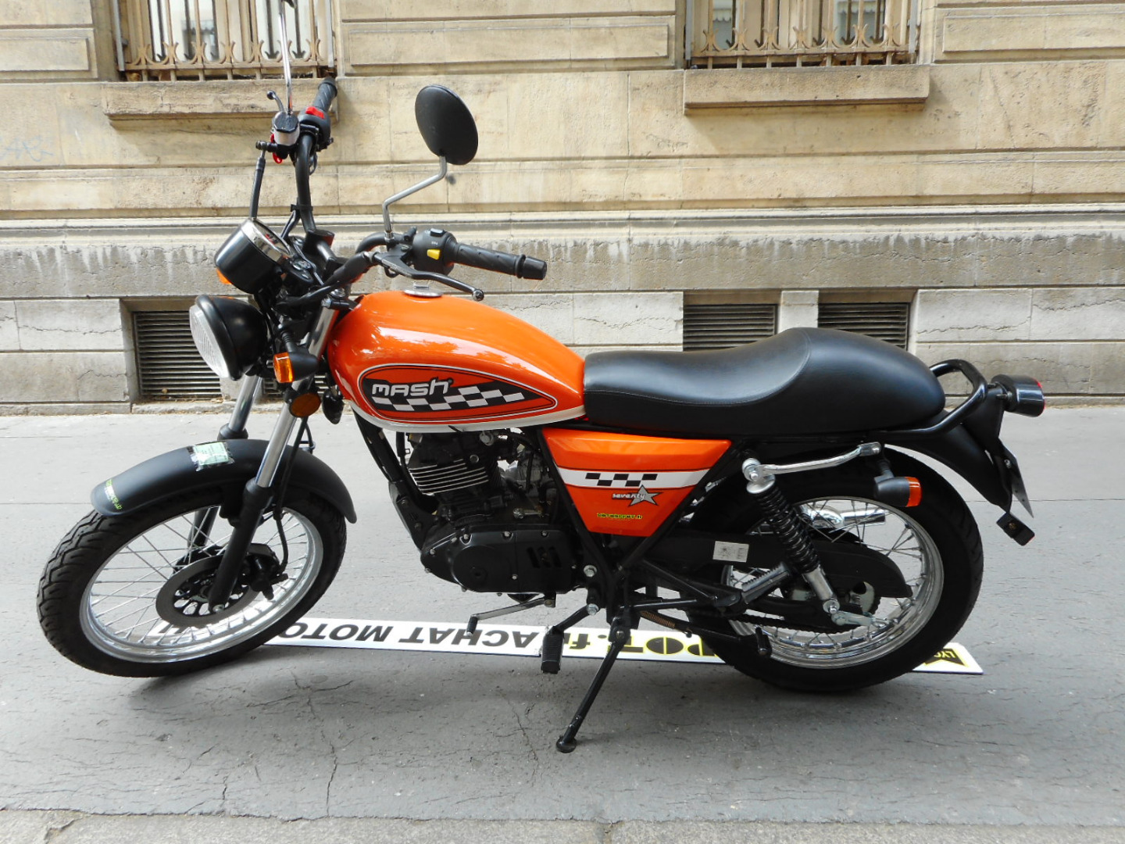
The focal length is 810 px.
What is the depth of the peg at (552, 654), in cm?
149.8
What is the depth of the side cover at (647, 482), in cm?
147.2
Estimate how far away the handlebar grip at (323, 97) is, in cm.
161.5
